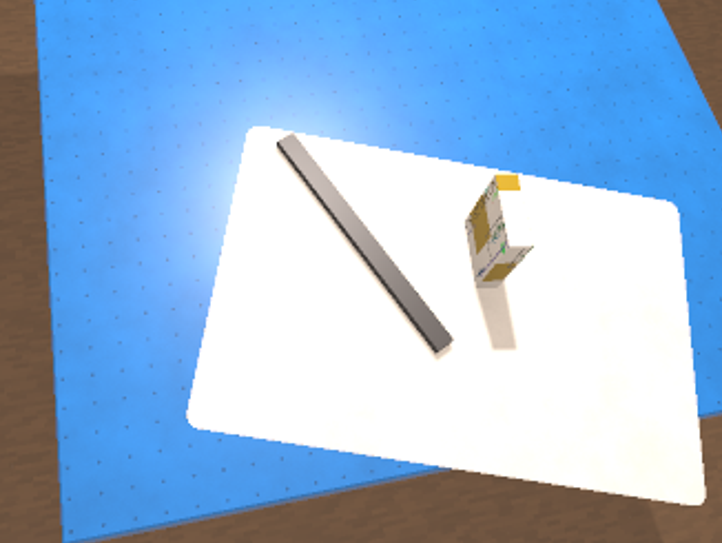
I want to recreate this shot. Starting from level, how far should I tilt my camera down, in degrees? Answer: 65 deg
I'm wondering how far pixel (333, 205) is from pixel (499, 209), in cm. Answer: 16.3 centimetres
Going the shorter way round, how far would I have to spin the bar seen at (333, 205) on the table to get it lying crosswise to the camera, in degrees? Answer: 53 deg
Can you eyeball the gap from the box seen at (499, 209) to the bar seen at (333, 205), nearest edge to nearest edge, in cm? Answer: 5.6 centimetres
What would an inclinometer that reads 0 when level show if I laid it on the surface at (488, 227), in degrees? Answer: 90 deg
